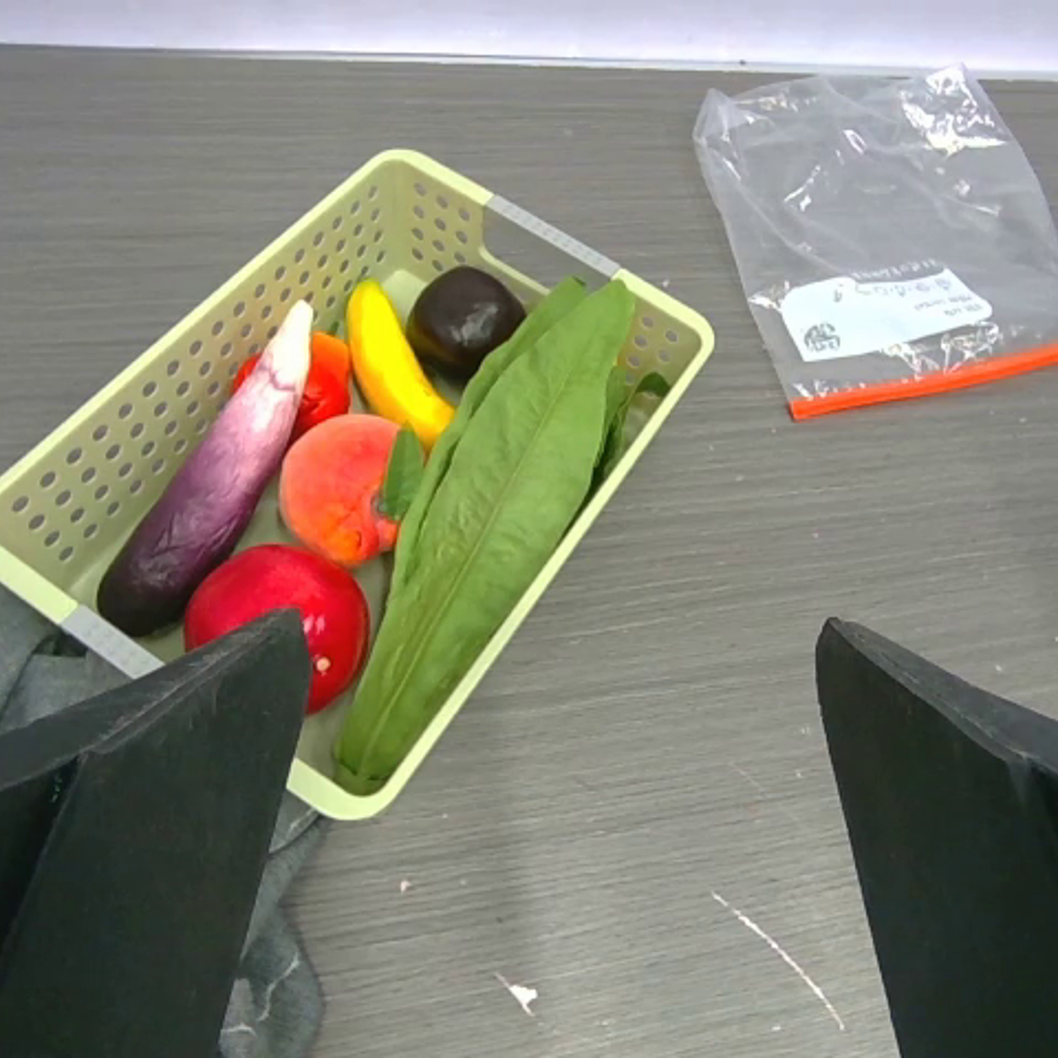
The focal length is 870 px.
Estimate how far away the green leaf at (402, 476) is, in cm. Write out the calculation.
Actual span ≈ 4.0 cm
Endpoints: (391, 519), (414, 433)
Span in pixels = √((414 - 391)² + (519 - 433)²) = 89 px
Depth = focal length × actual span / span in pixels = 870 × 4.0 / 89 = 39.1 cm
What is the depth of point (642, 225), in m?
0.574
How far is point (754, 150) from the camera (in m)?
0.623
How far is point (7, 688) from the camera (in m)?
0.352
